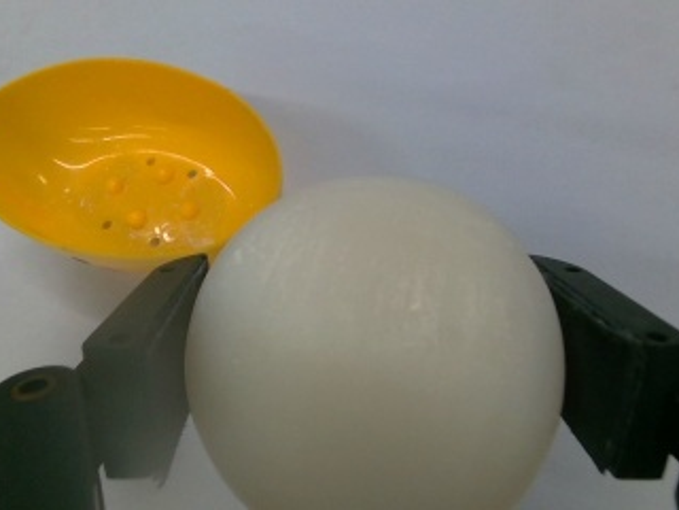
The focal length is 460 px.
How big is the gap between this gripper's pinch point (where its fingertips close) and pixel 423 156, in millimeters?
108

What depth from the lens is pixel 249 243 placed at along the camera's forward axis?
7.6 centimetres

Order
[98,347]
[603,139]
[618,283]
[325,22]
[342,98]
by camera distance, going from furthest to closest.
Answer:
[325,22] → [342,98] → [603,139] → [618,283] → [98,347]

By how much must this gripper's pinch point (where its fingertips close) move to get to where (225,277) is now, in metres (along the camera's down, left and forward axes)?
(-0.005, 0.023, -0.038)

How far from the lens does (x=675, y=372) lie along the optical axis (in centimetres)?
6.7

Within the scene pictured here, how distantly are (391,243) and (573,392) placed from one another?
0.138 feet

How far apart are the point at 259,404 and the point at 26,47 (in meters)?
0.298

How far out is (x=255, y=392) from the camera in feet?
0.217

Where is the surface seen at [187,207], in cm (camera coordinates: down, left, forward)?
(-1.9, 6.0, 18.0)

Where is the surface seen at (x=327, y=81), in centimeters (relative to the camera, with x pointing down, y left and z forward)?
(-8.4, 0.6, 22.5)

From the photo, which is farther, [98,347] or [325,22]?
[325,22]

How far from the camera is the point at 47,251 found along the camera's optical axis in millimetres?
201

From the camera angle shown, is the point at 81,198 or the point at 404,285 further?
the point at 81,198

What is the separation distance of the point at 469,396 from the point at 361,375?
0.015 metres

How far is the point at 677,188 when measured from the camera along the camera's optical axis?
18.3 centimetres

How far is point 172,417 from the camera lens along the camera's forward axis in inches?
2.95

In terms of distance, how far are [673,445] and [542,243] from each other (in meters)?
0.119

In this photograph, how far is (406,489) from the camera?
0.208 ft

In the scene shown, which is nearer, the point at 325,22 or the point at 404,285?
the point at 404,285

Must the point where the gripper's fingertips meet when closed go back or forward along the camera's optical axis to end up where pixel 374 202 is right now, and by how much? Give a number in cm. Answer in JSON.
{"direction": "back", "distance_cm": 3.5}

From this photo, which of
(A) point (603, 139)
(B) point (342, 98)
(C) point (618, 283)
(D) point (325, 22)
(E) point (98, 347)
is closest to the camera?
(E) point (98, 347)

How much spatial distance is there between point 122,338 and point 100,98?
146 mm

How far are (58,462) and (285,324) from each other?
0.105 ft

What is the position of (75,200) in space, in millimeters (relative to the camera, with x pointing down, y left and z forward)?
(-22, 107, 182)

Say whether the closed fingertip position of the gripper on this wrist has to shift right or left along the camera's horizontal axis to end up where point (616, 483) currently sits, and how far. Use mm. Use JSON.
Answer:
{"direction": "right", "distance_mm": 81}

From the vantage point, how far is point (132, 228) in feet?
0.584

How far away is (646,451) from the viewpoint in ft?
0.230
